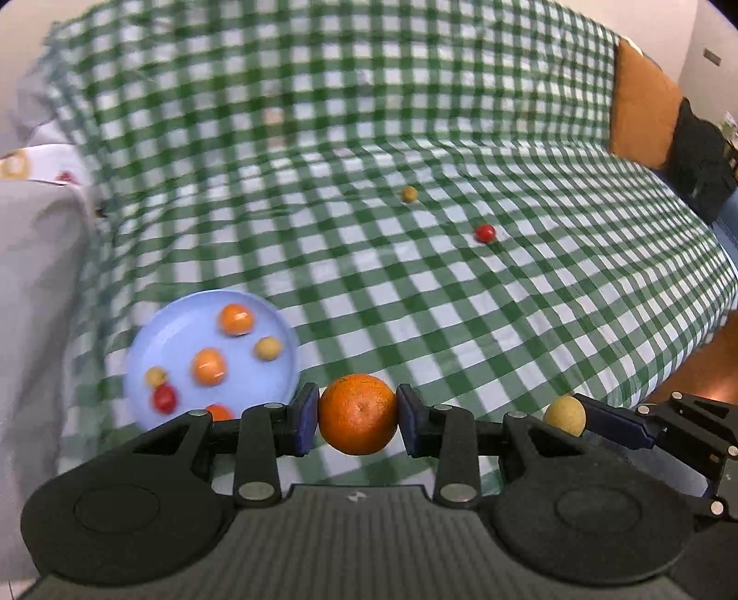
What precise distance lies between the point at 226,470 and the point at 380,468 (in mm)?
146

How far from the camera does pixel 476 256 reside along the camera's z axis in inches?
19.35

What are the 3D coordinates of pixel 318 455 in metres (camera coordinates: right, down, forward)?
(-0.040, 0.141, 0.307)

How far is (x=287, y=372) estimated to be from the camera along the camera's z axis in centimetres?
35.0

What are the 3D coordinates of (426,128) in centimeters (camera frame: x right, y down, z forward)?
(14.8, -39.8, 67.6)

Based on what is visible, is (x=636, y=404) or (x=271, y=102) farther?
(x=271, y=102)

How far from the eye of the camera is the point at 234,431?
0.306 ft

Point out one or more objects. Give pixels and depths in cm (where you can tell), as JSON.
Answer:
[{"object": "red fruit", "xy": [485, 233], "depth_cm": 50.6}, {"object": "black cushion", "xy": [701, 157]}, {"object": "small yellow fruit", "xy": [408, 194], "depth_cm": 54.4}, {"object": "orange cushion", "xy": [644, 106]}, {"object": "light blue plate", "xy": [152, 351], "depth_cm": 34.8}, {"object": "green-and-white checked cloth", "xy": [415, 300], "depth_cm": 43.4}]

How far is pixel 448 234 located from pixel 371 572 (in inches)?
20.36

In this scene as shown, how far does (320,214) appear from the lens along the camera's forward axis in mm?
519

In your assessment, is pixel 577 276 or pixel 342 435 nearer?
pixel 342 435

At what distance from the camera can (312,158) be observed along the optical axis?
0.605 m

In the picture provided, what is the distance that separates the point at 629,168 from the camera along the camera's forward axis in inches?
30.48

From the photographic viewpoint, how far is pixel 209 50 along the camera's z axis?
1.400 feet

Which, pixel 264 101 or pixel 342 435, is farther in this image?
pixel 264 101

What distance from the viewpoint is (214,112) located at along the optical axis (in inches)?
20.02

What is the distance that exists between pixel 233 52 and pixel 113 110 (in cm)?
23.7

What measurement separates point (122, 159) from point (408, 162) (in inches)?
21.43
